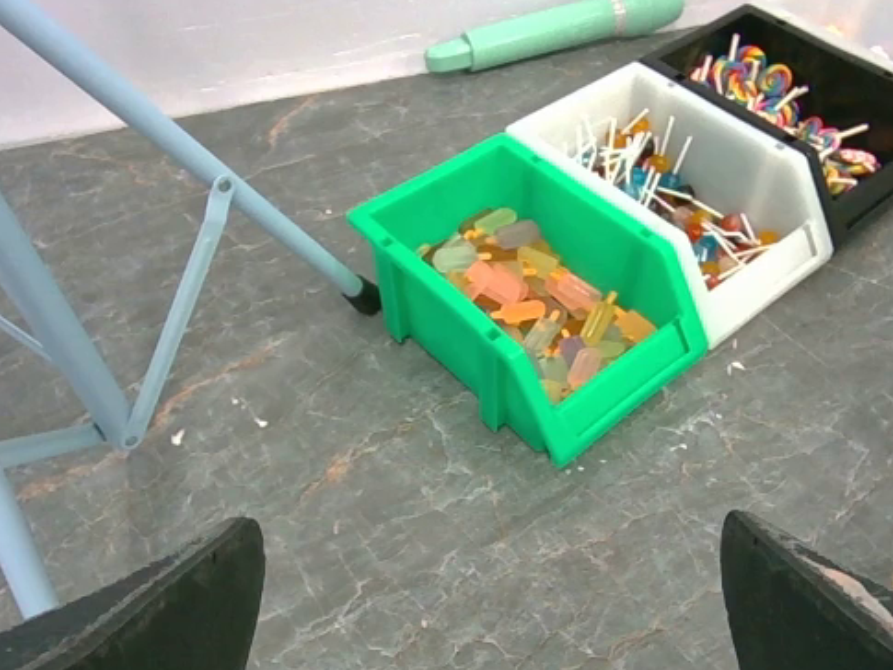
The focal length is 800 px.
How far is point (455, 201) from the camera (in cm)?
48.5
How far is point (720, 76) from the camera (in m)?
0.570
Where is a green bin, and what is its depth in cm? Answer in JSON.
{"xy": [499, 173], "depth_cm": 49.3}
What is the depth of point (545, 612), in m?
0.393
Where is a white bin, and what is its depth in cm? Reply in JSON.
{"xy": [748, 173], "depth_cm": 50.5}
